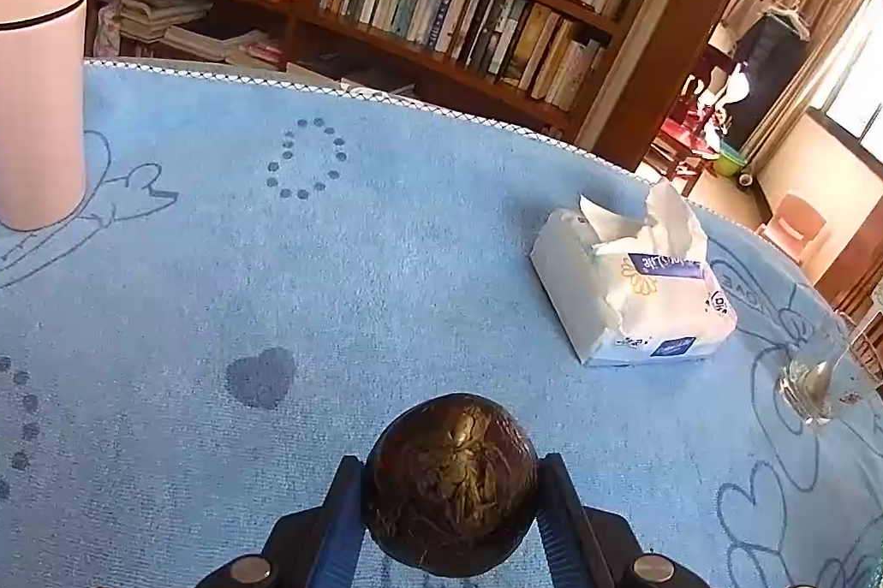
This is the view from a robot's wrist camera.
<question>If the dark brown round fruit near (454, 466) were set centered on the tissue pack, would some of the tissue pack still show around it when seen from above?</question>
<answer>Yes.</answer>
<question>Suppose the robot picks up the dark brown round fruit near (454, 466), then the tissue pack. Which way does its hand move between the picks, right or left?</question>
<answer>Right.</answer>
<question>Reading the image from its top edge downward, does the tissue pack come after the pink bottle near (35, 131)?</question>
<answer>Yes.</answer>
<question>Does moving the tissue pack a short way to the right in the image take it farther from the pink bottle near (35, 131)?</question>
<answer>Yes.</answer>
<question>Which one would leave less free room on a small plate if set down on it, the dark brown round fruit near (454, 466) or the tissue pack?</question>
<answer>The tissue pack.</answer>
<question>If you ran a tape measure from the lens to each object, which of the tissue pack or the pink bottle near (35, 131) would give the larger reading?</question>
<answer>The tissue pack.</answer>
